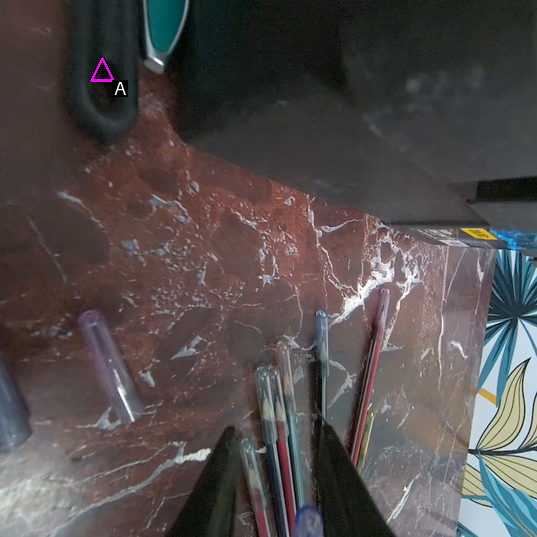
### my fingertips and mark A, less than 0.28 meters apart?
Yes.

